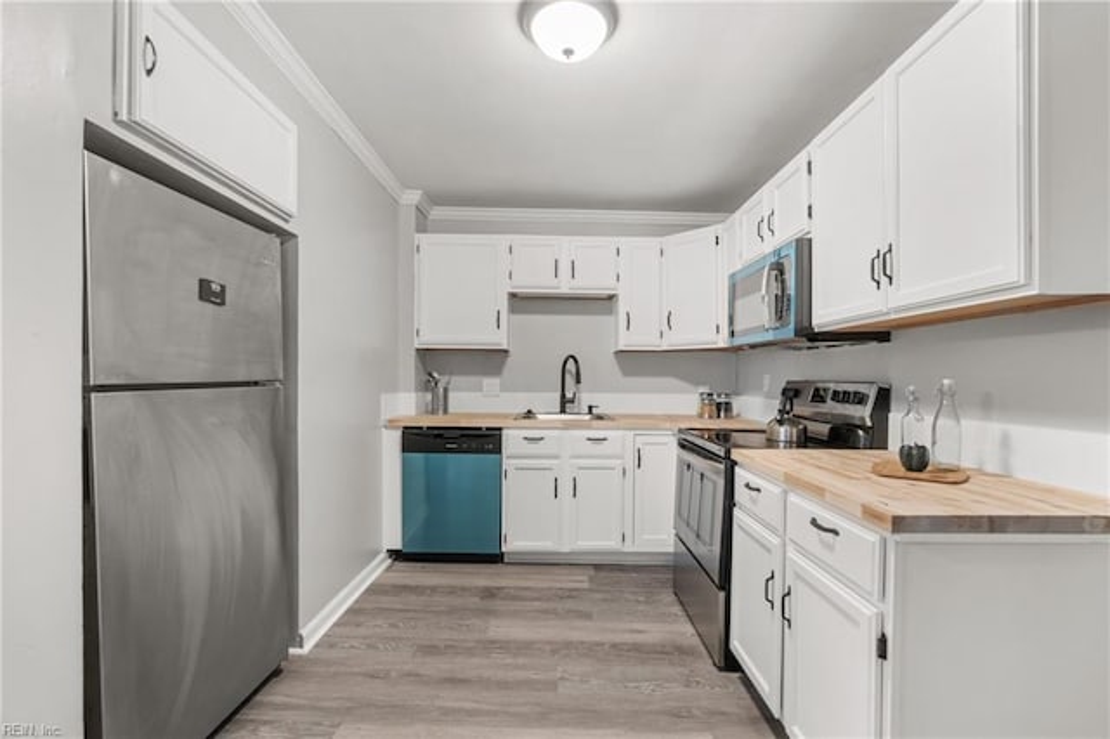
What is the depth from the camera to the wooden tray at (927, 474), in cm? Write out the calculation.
Opposite edges: (871, 466), (969, 480)
Actual span parallel to the image plane: about 28.3 cm
Span in the image = sqrt((969 - 871)^2 + (480 - 466)^2) = 99 px
Focal length: about 530 px
Distance from the camera = focal length * actual span / span in the image = 530 * 28.3 / 99 = 151.5 cm
